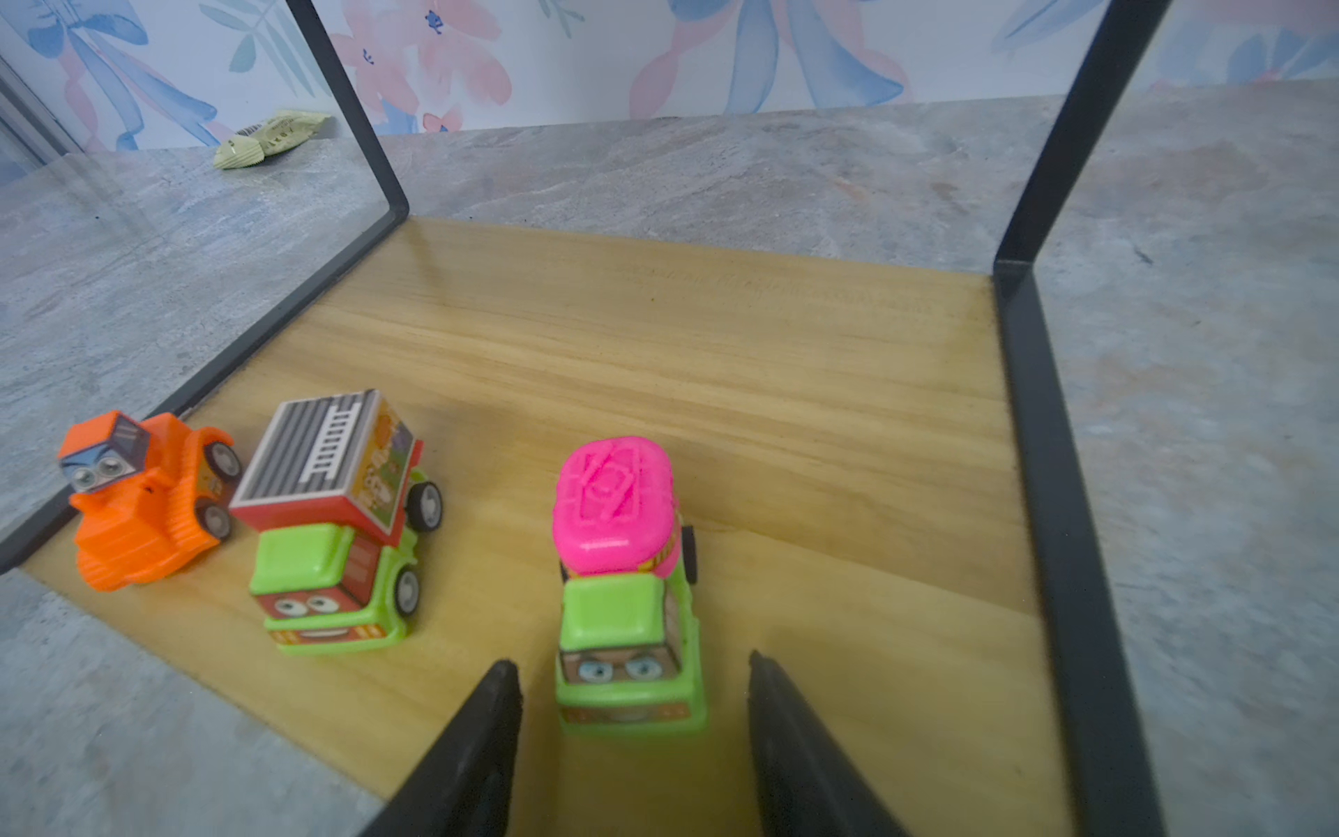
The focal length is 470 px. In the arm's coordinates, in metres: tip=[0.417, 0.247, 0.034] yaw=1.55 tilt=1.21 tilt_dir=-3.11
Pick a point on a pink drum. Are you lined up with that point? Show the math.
Pink drum: pixel (614, 506)
Spot straight below the gripper: (628, 685)
Offset right in the image: about 0.001 m
Offset up in the image: about 0.024 m
Image right, in the arm's axes = (cos(yaw), sin(yaw)) = (cos(1.55), sin(1.55)) = (0.021, 1.000)
Image up, in the arm's axes = (-sin(yaw), cos(yaw)) = (-1.000, 0.021)
Move = offset right * image right + offset up * image up = 0.001 * (0.021, 1.000) + 0.024 * (-1.000, 0.021) = (-0.024, 0.002) m
Goal = tip + move = (0.417, 0.247) + (-0.024, 0.002) = (0.393, 0.249) m
Distance to move = sqrt((-0.024)^2 + 0.002^2) = 0.024 m
Lined up (within 0.02 m)? 0.024 >= 0.02, so no
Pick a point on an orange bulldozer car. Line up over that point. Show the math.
Orange bulldozer car: pixel (147, 499)
Spot straight below the gripper: (628, 685)
Offset right in the image: about -0.130 m
Offset up in the image: about 0.045 m
Image right, in the arm's axes = (cos(yaw), sin(yaw)) = (cos(1.55), sin(1.55)) = (0.021, 1.000)
Image up, in the arm's axes = (-sin(yaw), cos(yaw)) = (-1.000, 0.021)
Move = offset right * image right + offset up * image up = -0.130 * (0.021, 1.000) + 0.045 * (-1.000, 0.021) = (-0.048, -0.129) m
Goal = tip + move = (0.417, 0.247) + (-0.048, -0.129) = (0.369, 0.118) m
Distance to move = sqrt((-0.048)^2 + (-0.129)^2) = 0.138 m
Already lined up (within 0.02 m)? 0.138 >= 0.02, so no
